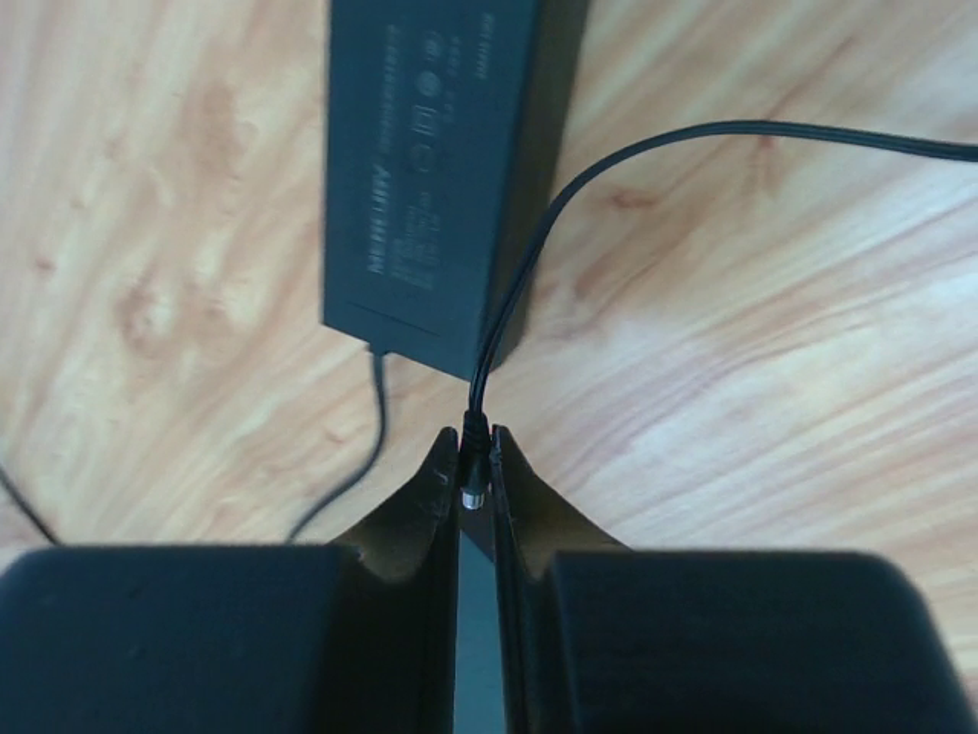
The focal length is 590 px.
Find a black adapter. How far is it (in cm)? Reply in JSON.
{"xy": [450, 90], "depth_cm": 13.9}
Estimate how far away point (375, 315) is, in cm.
17.5
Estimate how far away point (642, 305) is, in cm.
17.5
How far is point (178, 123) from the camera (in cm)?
23.1
